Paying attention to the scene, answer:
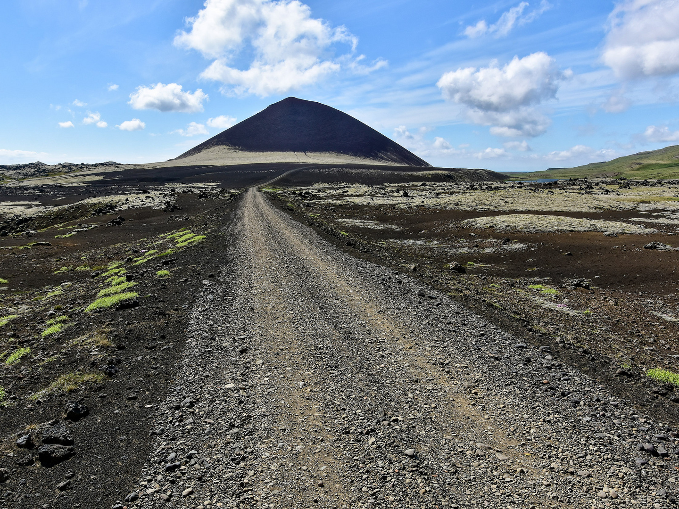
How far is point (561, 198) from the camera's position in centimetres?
6995

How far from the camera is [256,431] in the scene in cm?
924

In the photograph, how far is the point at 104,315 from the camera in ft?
56.9

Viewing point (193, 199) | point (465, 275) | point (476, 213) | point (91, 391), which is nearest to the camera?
point (91, 391)

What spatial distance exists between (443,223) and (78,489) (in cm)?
4702

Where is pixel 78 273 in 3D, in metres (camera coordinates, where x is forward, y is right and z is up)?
(30.11, -22.28, -1.62)

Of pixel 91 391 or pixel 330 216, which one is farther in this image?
pixel 330 216

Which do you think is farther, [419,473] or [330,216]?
[330,216]

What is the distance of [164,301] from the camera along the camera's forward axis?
60.9ft

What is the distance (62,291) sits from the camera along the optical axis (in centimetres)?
2500

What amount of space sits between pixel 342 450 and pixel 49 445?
7244 mm

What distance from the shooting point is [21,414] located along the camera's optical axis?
1038cm

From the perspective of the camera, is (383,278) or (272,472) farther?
(383,278)

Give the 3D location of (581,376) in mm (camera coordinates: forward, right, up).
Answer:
(11651, 7650, -3855)

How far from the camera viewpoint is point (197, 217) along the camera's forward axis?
2087 inches

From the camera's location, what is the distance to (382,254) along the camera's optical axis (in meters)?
29.9

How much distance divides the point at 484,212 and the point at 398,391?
4982 centimetres

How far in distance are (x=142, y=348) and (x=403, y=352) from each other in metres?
9.91

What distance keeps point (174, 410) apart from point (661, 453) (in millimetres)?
12098

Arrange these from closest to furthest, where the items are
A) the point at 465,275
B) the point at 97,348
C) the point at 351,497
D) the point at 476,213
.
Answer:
the point at 351,497
the point at 97,348
the point at 465,275
the point at 476,213

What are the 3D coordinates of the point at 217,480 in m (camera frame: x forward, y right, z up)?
(7.81, -2.68, -4.93)

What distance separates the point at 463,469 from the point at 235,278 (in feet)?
54.8

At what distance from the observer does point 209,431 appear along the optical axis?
924 centimetres
